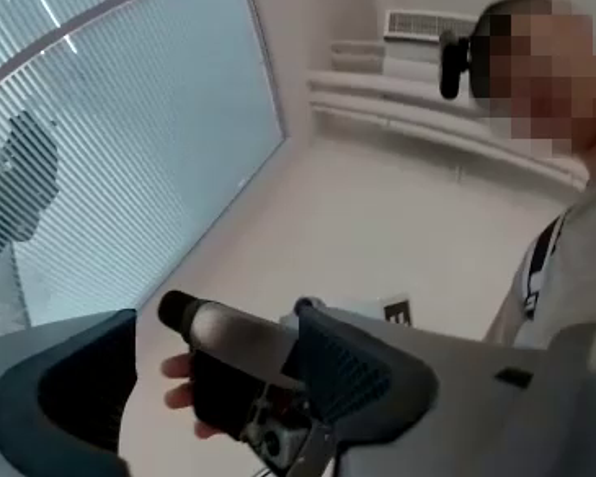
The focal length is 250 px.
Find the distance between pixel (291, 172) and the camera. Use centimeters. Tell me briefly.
Its depth is about 190 centimeters.

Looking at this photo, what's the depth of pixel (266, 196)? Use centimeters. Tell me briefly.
174 centimeters, roughly.

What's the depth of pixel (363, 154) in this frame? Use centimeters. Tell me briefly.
It's roughly 194 centimeters from the lens.

